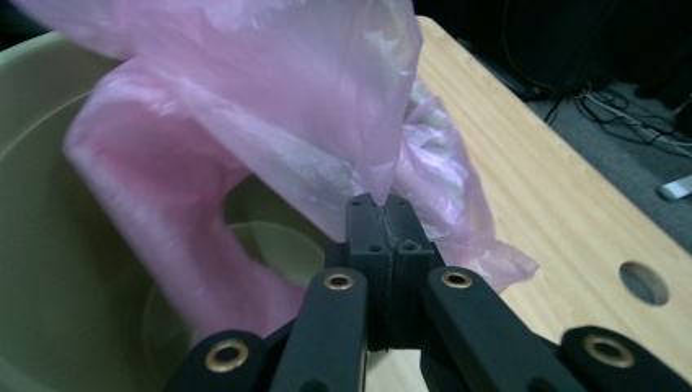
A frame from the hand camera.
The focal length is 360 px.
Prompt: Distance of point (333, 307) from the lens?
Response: 0.062 m

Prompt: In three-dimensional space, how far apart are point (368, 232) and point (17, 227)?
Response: 0.183 m

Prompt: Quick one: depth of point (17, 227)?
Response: 0.169 m

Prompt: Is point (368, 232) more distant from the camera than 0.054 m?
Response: yes

